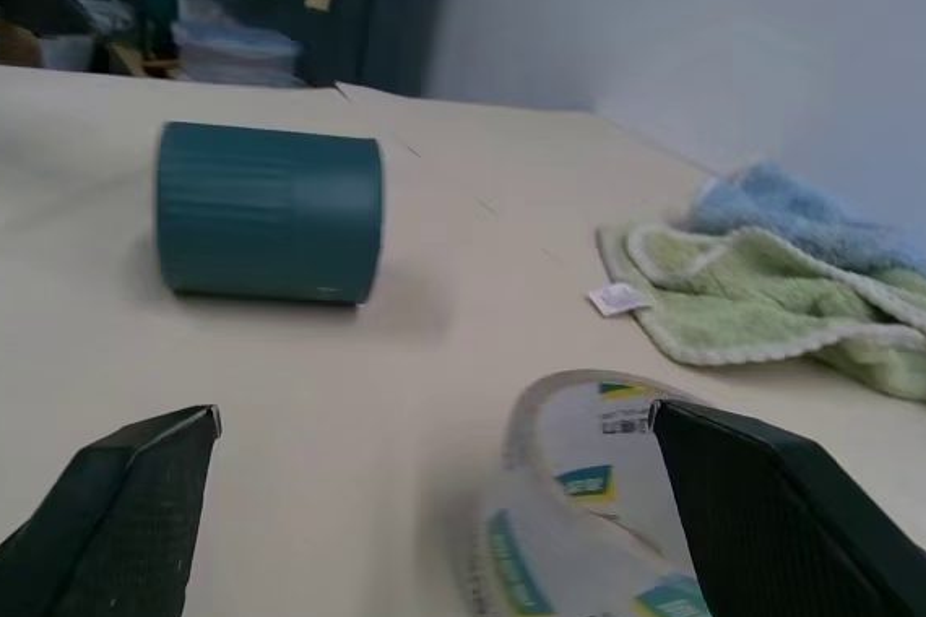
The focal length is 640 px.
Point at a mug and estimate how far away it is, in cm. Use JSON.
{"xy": [270, 213], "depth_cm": 26.8}
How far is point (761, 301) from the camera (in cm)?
37.6
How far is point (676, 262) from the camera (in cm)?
42.6
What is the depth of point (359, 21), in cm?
92.5
